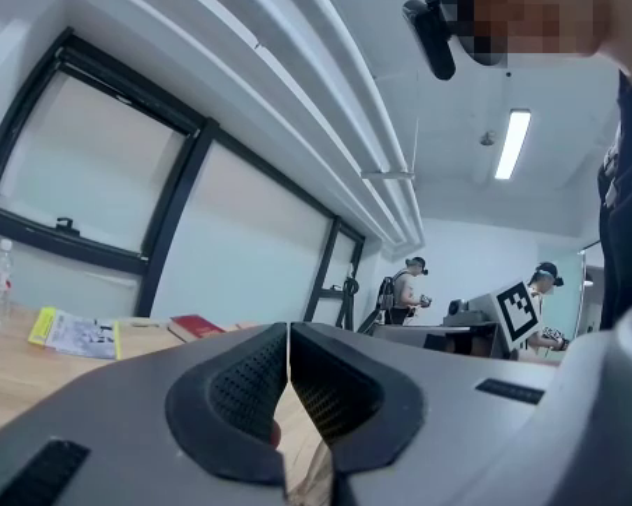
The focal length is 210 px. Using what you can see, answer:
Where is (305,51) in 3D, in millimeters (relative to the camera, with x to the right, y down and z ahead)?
(-16, -873, 673)

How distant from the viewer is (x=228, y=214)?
1340mm

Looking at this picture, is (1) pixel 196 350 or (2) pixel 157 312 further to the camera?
(2) pixel 157 312

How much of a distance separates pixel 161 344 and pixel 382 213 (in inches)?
101.74

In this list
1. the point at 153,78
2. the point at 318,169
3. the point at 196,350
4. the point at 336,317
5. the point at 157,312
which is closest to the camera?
the point at 196,350

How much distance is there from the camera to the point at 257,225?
1579 millimetres

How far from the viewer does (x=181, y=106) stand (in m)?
0.828

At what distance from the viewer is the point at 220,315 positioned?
4.769 ft

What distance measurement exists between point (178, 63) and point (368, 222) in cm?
242.3

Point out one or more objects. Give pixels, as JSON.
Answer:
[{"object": "yellow booklet", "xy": [74, 333]}]

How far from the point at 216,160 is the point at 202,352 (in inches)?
54.38

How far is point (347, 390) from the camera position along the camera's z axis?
0.077 m

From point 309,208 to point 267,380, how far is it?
6.770 ft

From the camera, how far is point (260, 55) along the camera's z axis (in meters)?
0.706

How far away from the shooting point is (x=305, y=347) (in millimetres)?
100

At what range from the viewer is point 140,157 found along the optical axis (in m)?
0.785

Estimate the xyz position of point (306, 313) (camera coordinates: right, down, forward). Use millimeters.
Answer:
(-95, 695, 2409)

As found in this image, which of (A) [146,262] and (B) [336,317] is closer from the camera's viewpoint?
(A) [146,262]
